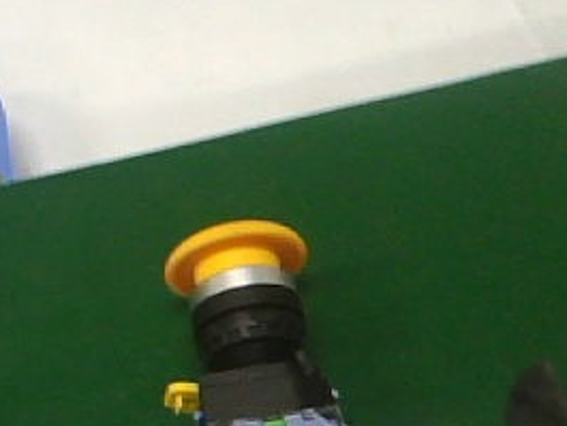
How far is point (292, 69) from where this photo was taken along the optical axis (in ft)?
1.43

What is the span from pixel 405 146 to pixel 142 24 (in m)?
0.17

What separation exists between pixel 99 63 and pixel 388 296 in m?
0.19

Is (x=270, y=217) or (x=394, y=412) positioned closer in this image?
(x=394, y=412)

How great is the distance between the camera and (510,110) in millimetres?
339

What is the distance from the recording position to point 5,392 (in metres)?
0.28

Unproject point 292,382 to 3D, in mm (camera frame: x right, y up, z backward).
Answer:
(2, -42, -259)

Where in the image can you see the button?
(259, 388)

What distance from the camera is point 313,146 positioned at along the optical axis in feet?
1.08

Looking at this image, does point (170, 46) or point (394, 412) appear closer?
point (394, 412)

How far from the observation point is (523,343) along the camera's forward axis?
11.55 inches

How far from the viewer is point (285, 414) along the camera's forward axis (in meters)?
0.25

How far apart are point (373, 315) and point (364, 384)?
0.070 feet

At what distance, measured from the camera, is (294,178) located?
1.063 ft

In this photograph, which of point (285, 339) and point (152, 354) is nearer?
point (285, 339)

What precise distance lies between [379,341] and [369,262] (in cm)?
2.5

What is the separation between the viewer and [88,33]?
44.9cm

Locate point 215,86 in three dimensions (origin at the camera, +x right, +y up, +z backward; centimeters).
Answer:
(-2.8, 5.2, -43.1)
